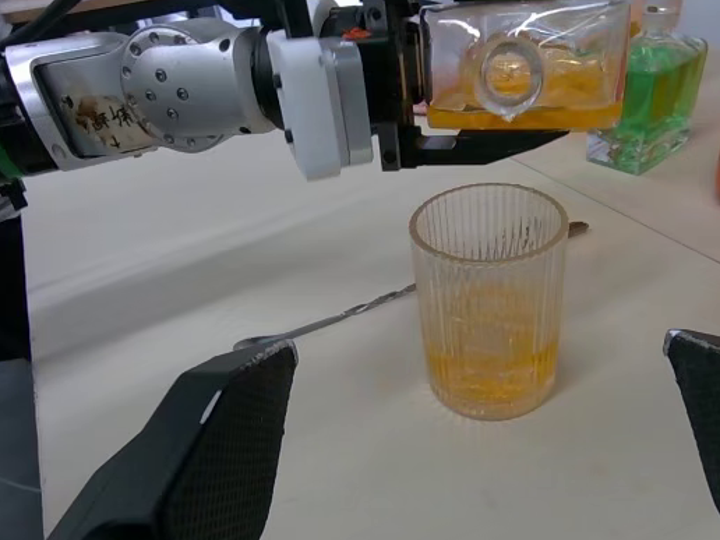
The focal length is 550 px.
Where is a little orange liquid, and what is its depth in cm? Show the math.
Position in the image: (491, 364)
Edge pixels: (426, 353), (556, 353)
Size in pixels = 556 − 426 = 130 px
True size ≈ 6.1 cm
Depth = focal length × true size / size in pixels = 550 × 6.1 / 130 = 25.8 cm
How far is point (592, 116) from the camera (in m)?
0.21
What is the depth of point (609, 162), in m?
0.46
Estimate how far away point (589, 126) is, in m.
0.22
